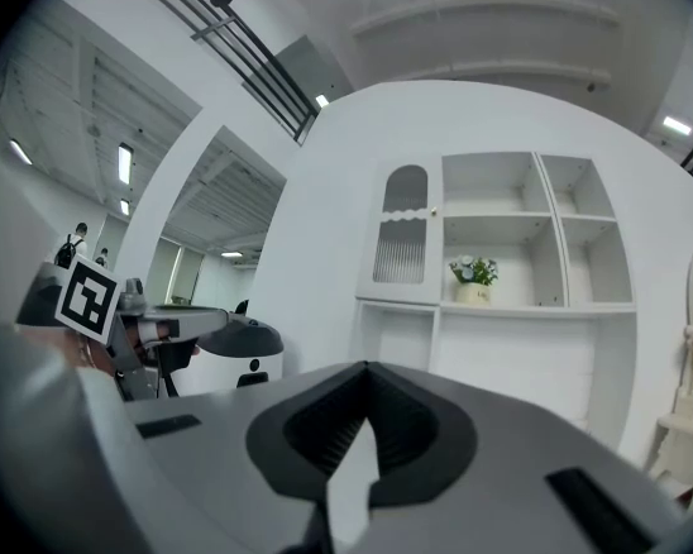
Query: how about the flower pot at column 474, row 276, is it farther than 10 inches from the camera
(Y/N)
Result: Y
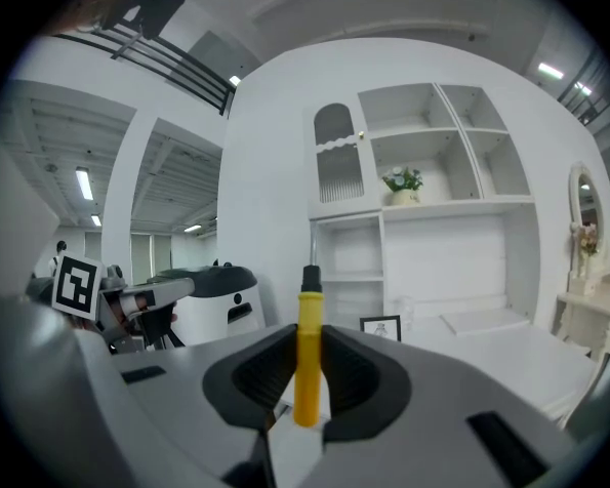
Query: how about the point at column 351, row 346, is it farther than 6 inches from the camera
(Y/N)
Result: N
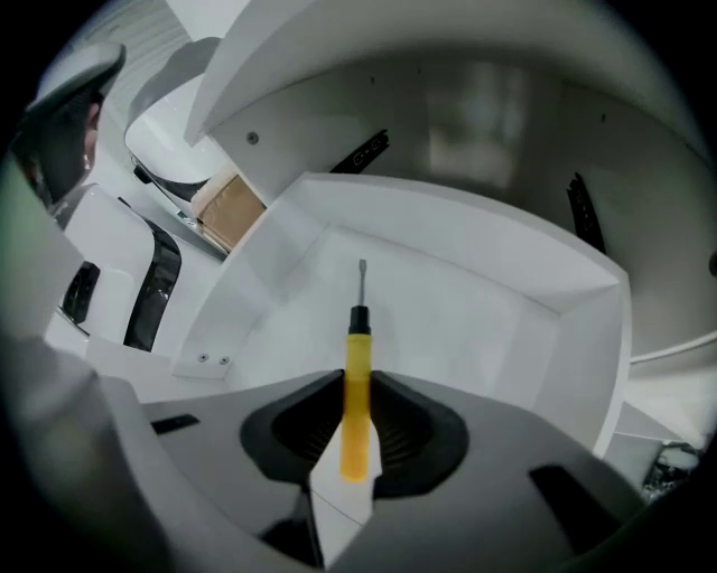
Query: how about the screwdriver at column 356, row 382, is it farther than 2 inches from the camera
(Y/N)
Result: Y
